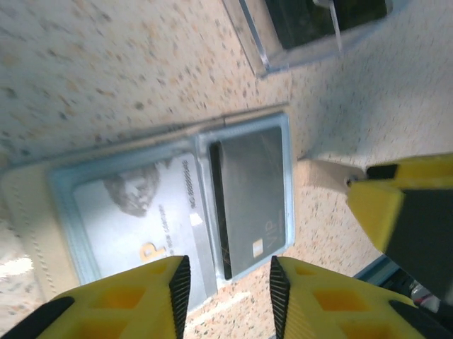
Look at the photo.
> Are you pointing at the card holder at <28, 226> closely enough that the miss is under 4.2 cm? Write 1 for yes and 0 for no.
0
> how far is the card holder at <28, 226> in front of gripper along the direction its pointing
Around 0.6 in to go.
